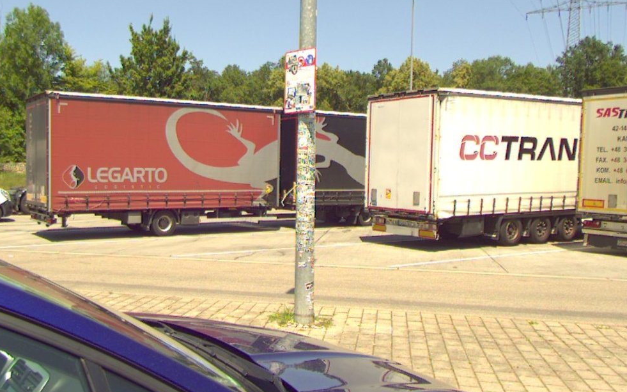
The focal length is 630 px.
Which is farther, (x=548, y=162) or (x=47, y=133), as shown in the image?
(x=548, y=162)

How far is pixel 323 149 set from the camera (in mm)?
22413

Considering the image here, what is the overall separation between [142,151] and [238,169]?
336 cm

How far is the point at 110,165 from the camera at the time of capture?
17565mm

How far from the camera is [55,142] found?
651 inches

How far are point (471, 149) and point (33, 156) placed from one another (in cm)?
1187

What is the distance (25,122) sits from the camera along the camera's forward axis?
58.5ft

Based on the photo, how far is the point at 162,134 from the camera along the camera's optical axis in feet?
60.9

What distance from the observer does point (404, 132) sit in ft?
56.0

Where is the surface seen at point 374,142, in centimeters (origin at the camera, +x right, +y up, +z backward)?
(163, 143, -1794)

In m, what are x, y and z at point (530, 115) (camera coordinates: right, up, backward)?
(5.99, 2.18, -18.82)

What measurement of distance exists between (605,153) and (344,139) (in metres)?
8.80

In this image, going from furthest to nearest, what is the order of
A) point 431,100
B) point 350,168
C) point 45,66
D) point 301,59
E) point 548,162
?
point 45,66 → point 350,168 → point 548,162 → point 431,100 → point 301,59

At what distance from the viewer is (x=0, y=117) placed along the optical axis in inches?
1510

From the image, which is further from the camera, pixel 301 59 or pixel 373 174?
pixel 373 174

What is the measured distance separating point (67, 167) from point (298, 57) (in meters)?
12.2

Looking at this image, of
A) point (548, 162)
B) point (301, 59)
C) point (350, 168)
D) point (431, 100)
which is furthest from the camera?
point (350, 168)

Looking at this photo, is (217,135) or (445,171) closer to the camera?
(445,171)

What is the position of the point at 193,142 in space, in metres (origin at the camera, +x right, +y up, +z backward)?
(-3.72, 1.61, -19.19)

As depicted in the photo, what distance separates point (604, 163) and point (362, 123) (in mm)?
6105

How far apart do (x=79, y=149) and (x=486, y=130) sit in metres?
11.1

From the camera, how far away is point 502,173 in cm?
1812

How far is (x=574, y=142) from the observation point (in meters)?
17.1
